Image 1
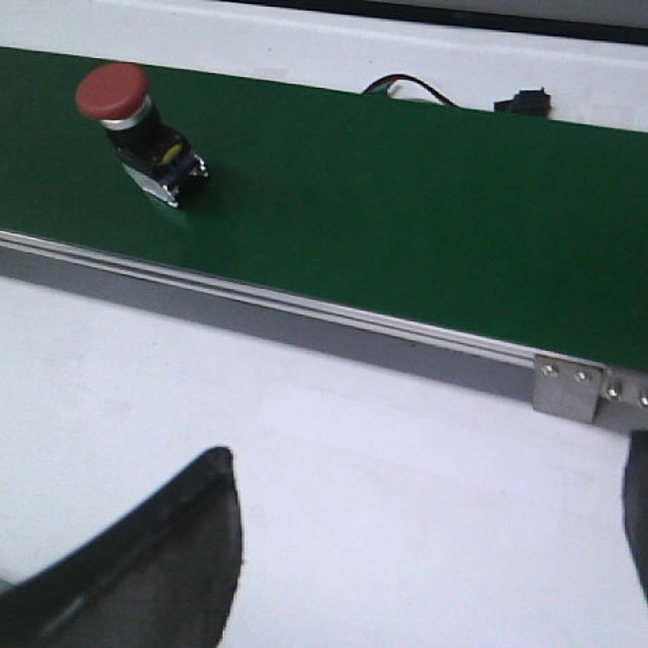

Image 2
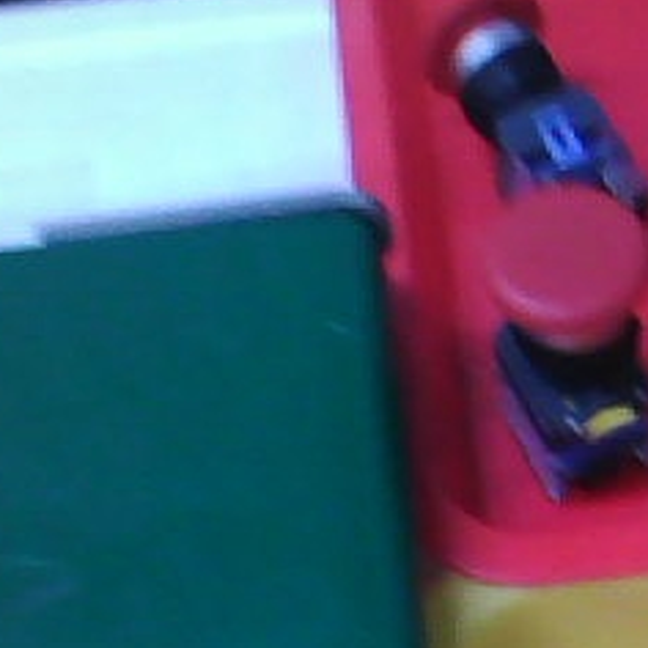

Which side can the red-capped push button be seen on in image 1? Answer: left
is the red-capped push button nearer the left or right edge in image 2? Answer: right
